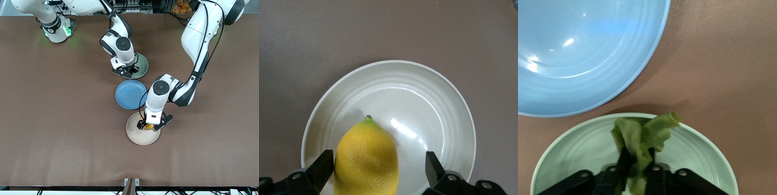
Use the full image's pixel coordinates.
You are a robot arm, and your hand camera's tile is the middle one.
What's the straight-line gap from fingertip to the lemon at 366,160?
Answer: About 1.4 inches.
